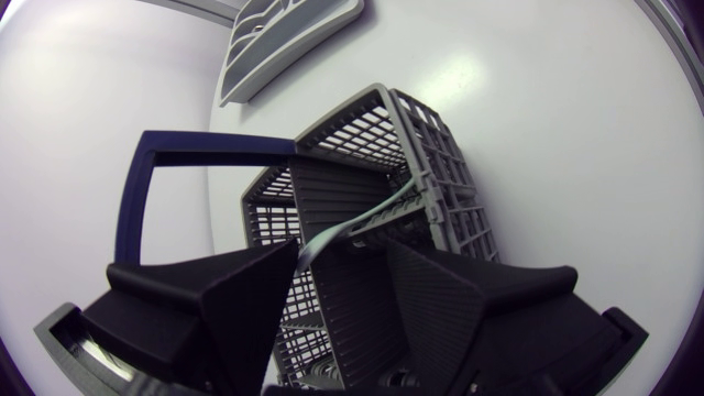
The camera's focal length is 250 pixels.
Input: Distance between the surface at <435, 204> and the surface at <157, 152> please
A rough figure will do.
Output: distance from the surface at <435, 204> to the surface at <157, 152> is roughly 5 inches
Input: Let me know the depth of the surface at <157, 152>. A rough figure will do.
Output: The scene depth at the surface at <157, 152> is 3 inches.
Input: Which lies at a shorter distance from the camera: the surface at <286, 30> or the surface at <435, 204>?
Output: From the camera's viewpoint, the closer of the surface at <286, 30> and the surface at <435, 204> is the surface at <435, 204>.
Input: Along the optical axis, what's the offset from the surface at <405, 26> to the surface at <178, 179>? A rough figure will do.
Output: Depth-wise, the surface at <178, 179> exceeds the surface at <405, 26> by 14 inches.
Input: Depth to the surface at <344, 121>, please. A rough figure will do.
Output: From the look of it, the surface at <344, 121> is 5 inches from the camera.
